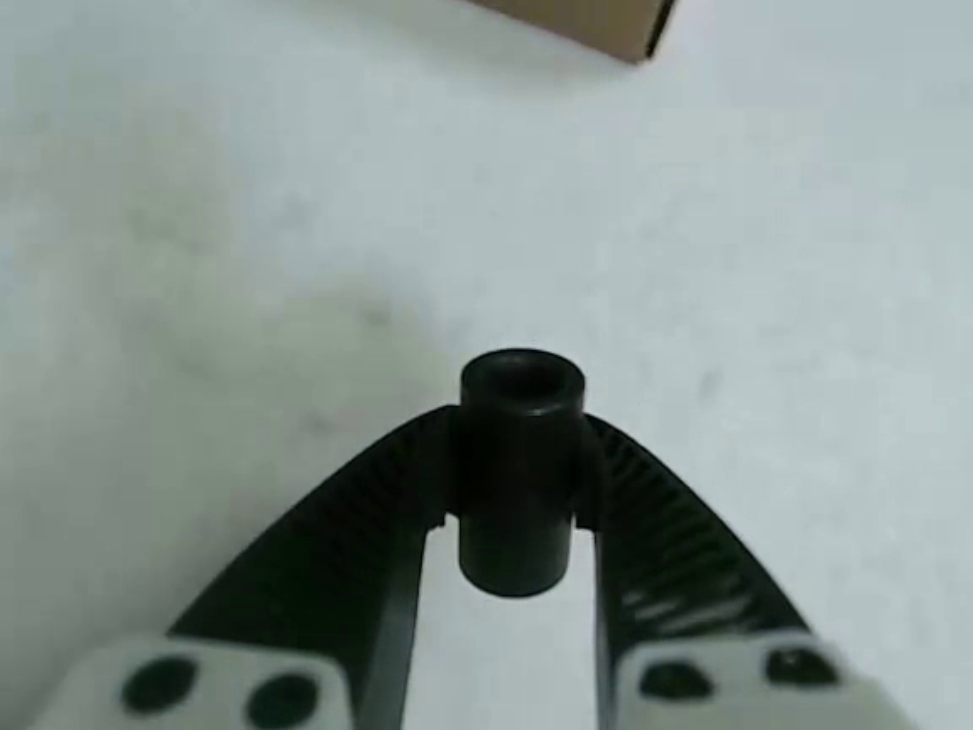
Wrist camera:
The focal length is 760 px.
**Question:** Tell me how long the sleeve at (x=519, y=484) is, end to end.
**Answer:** 1.7 in.

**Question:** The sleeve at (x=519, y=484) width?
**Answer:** Roughly 1.0 in.

